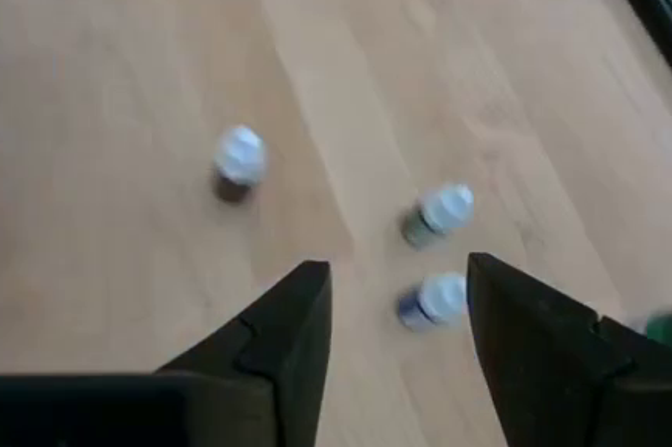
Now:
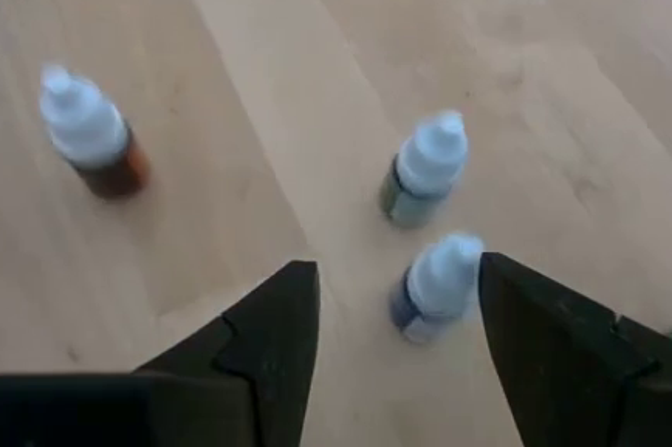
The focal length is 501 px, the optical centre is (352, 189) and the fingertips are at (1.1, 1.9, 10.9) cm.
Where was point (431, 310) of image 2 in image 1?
[432, 312]
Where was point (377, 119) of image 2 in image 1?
[401, 172]
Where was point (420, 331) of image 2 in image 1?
[422, 324]
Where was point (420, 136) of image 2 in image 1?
[444, 196]
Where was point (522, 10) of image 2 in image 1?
[502, 103]
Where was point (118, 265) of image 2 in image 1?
[235, 249]
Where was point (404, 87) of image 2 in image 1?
[420, 150]
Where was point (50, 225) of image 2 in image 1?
[191, 217]
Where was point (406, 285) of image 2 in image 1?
[417, 291]
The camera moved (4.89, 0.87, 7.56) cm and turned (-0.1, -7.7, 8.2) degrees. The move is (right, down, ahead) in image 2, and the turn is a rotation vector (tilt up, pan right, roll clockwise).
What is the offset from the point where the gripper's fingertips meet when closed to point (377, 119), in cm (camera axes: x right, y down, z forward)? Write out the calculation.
Same point in image 1: (401, 172)
Lens distortion: small
Corrected for the turn = (401, 172) rotated by (0.1, 7.7, -8.2) degrees = (467, 159)
Disparity in x = 467 − 377 = 90 px
Pixels from centre = 467 − 352 = 115 px
Depth = (focal length × move right − pixels from centre × move ahead) ÷ disparity = (501 × 4.89 − 115 × 7.56) ÷ 90 = (2449.89 − 869.4) ÷ 90 = 1580.49 ÷ 90 = 17.6 cm
Right of the camera = (x − centre x) × depth ÷ focal length = (377 − 352) × 17.6 ÷ 501 = 0.9 cm
Down from the camera = (y − centre y) × depth ÷ focal length = (119 − 189) × 17.6 ÷ 501 = -2.5 cm
Offset = (right, down, depth) − fingertips = (0.9, -2.5, 17.6) − (1.1, 1.9, 10.9) = (-0.2, -4.4, 6.7) cm
Between the fingers? no
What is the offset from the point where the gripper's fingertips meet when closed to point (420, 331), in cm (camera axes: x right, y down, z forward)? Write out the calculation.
Same point in image 1: (422, 324)
Lens distortion: small
Corrected for the turn = (422, 324) rotated by (0.1, 7.7, -8.2) degrees = (511, 311)
Disparity in x = 511 − 420 = 91 px
Pixels from centre = 511 − 352 = 159 px
Depth = (focal length × move right − pixels from centre × move ahead) ÷ disparity = (501 × 4.89 − 159 × 7.56) ÷ 91 = (2449.89 − 1202.04) ÷ 91 = 1247.85 ÷ 91 = 13.7 cm
Right of the camera = (x − centre x) × depth ÷ focal length = (420 − 352) × 13.7 ÷ 501 = 1.9 cm
Down from the camera = (y − centre y) × depth ÷ focal length = (331 − 189) × 13.7 ÷ 501 = 3.9 cm
Offset = (right, down, depth) − fingertips = (1.9, 3.9, 13.7) − (1.1, 1.9, 10.9) = (0.8, 2.0, 2.8) cm
Between the fingers? no
